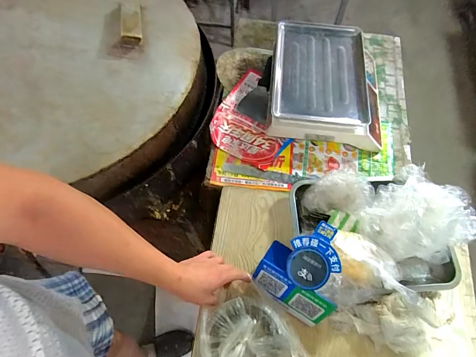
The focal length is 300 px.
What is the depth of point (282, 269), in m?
0.51
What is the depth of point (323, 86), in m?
0.77
